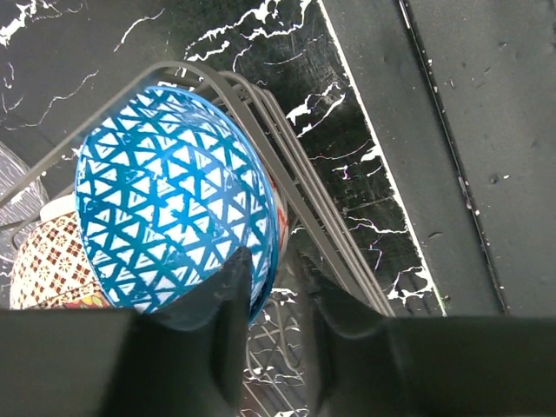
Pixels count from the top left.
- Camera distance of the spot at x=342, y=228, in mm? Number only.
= 257
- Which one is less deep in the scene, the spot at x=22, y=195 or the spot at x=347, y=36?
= spot at x=347, y=36
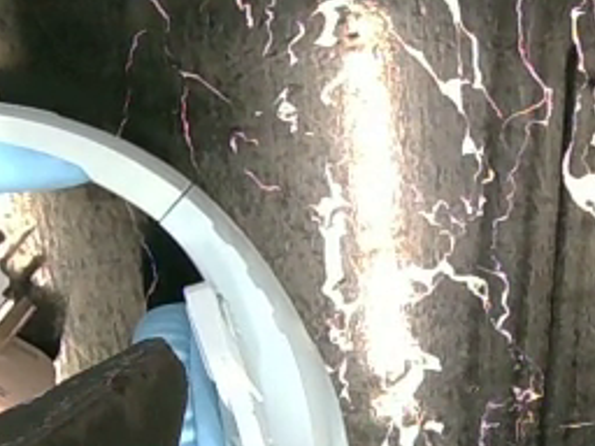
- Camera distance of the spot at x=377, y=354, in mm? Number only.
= 323
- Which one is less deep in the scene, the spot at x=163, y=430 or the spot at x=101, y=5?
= spot at x=163, y=430
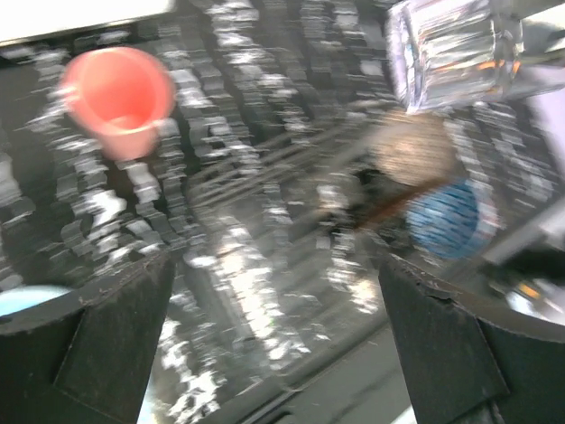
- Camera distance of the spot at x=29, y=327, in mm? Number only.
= 66
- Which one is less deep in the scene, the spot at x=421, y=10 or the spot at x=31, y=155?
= spot at x=421, y=10
